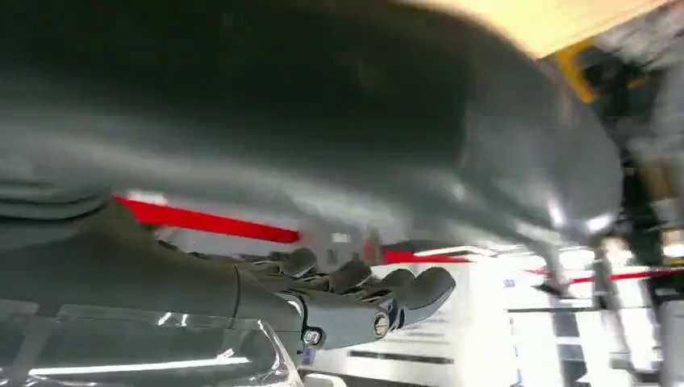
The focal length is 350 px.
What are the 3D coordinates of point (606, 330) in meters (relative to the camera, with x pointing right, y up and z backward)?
(1.167, -0.597, -1.524)

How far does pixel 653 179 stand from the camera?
1561 mm

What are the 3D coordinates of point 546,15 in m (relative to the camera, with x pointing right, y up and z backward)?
(0.239, 0.212, -0.405)

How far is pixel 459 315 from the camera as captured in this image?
521.7 centimetres

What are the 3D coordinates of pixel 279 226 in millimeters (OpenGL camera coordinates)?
(-205, -101, -1137)

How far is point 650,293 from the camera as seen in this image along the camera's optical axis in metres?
1.458

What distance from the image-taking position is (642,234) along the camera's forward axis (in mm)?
1449

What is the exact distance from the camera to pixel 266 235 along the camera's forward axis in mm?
1095

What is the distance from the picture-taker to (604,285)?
1.572 meters

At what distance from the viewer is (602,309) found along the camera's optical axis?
1.555m

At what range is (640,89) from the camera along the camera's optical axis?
33.57 inches

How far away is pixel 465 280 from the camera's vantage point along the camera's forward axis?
527.7 centimetres
